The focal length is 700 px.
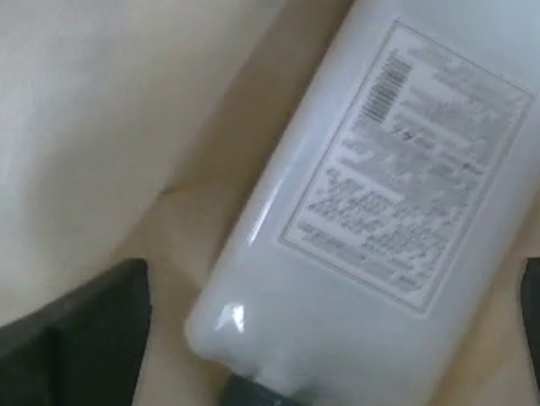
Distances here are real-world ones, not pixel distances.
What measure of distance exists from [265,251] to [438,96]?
2.45 inches

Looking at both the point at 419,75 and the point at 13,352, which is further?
the point at 419,75

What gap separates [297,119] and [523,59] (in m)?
0.07

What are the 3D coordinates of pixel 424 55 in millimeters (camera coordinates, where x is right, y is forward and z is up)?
(42, 185, 40)

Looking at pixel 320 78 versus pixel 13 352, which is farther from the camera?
pixel 320 78

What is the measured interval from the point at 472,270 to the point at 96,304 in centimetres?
9.8

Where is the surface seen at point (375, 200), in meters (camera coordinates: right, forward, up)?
(0.027, 0.177, 0.001)

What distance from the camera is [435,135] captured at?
18.1cm

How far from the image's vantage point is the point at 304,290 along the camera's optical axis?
17.4cm

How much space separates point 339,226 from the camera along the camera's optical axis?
176mm

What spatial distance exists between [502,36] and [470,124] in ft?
0.09

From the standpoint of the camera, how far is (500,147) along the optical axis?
0.18m

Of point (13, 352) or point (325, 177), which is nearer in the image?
point (13, 352)

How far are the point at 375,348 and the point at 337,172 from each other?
0.05m

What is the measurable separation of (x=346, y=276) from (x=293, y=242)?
0.052 ft

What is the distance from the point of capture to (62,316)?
4.45 inches

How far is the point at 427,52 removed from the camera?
18.5 cm

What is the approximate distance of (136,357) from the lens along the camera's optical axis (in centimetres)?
14.4

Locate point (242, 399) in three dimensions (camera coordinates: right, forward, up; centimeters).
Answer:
(-0.6, 17.7, -4.9)

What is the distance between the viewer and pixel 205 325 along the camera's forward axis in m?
0.17

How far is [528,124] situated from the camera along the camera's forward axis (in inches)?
7.27
